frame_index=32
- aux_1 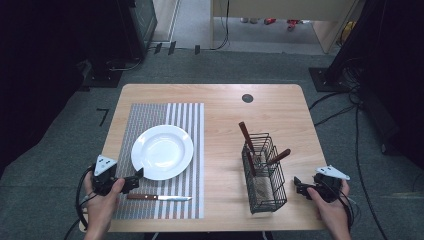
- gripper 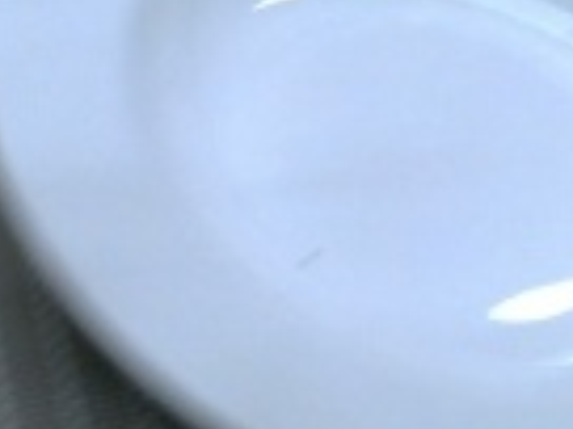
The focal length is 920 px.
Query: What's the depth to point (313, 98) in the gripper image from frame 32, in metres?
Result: 0.222 meters
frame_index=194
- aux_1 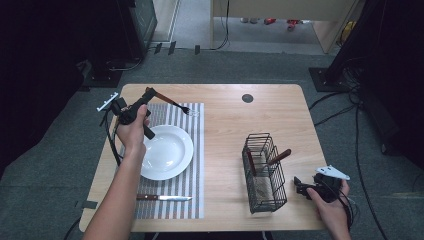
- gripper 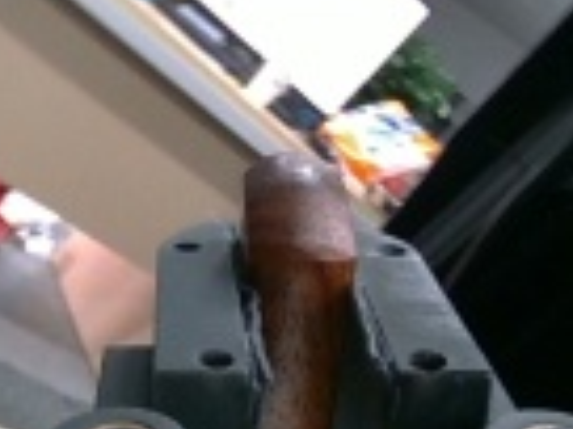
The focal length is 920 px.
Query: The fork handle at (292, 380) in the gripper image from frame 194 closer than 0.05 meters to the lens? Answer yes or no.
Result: no
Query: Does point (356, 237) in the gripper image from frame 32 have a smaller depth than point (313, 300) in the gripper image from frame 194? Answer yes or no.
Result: no
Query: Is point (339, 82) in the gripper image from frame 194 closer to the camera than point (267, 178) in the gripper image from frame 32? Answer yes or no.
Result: no
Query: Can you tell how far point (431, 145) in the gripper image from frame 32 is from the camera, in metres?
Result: 0.220 meters
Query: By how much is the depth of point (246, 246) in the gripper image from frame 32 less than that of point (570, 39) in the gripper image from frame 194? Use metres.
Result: 1.379 meters
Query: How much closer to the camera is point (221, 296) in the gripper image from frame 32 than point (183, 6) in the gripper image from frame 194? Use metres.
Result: 1.818 meters
